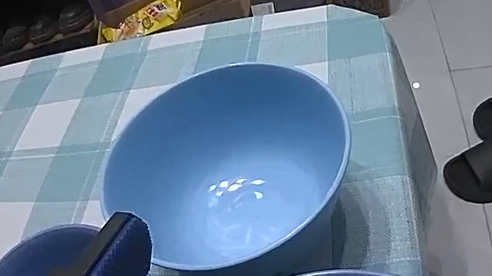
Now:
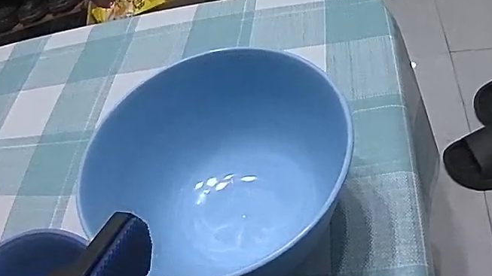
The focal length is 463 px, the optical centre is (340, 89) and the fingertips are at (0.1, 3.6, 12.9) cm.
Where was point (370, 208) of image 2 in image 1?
[368, 209]
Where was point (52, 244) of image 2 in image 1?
[65, 242]
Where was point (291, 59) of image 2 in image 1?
[294, 72]
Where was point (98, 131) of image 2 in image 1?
[115, 143]
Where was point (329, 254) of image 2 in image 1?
[331, 251]
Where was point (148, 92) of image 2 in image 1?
[161, 106]
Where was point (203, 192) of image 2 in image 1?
[215, 194]
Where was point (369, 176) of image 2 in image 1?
[367, 180]
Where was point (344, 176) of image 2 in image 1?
[342, 176]
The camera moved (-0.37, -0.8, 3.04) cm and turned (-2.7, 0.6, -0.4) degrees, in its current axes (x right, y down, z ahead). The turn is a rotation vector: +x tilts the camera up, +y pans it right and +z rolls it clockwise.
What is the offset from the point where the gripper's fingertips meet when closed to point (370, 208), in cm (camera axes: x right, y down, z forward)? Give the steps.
In image 1: (368, 209)
Lens distortion: small
Corrected for the turn = (368, 209) rotated by (2.7, -0.6, 0.4) degrees = (362, 186)
Shift in y = 186 - 208 = -22 px
Pixels from centre = 186 - 89 = 97 px
Depth = (focal length × move down - pixels from centre × move ahead) / shift = (463 × (-0.8) - 97 × 3.04) / (-22) = (-370.4 - 294.88) / (-22) = -665.28 / (-22) = 30.2 cm
Right of the camera ≈ 2.0 cm
Down from the camera ≈ 8.0 cm
Offset = (right, down, depth) - fingertips = (2.0, 8.0, 30.2) - (0.1, 3.6, 12.9) = (1.9, 4.4, 17.3) cm
Is that point where the fingertips would close? no
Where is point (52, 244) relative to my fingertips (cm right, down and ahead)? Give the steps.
In image 1: (65, 242)
Lens distortion: too large to triangulate
Estimated depth ≈ 21.7 cm
Right of the camera ≈ -16.6 cm
Down from the camera ≈ 8.9 cm
Offset = (right, down, depth) - fingertips = (-16.6, 8.9, 21.7) - (0.1, 3.6, 12.9) = (-16.7, 5.3, 8.8) cm
Is that point where the fingertips would close? no
